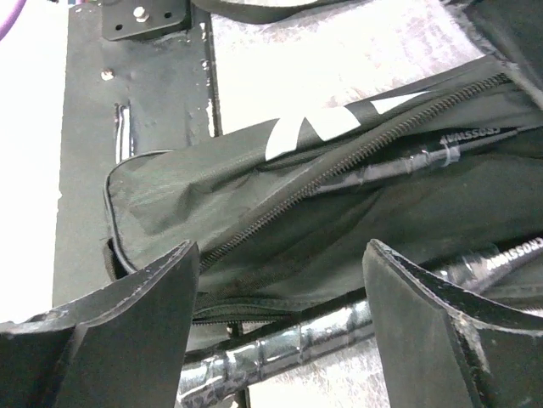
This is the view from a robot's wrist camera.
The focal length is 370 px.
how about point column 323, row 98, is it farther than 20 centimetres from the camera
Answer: Yes.
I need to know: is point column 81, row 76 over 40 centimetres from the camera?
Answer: No.
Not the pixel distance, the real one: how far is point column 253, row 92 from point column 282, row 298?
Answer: 14.1 centimetres.
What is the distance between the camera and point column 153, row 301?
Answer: 9.5 centimetres.
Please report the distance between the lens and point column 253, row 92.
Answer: 25.6 centimetres.
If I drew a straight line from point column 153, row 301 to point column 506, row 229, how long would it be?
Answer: 18.8 centimetres.
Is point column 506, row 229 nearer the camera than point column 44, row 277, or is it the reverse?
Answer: Point column 506, row 229.
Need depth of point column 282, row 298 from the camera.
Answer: 21.0 centimetres.
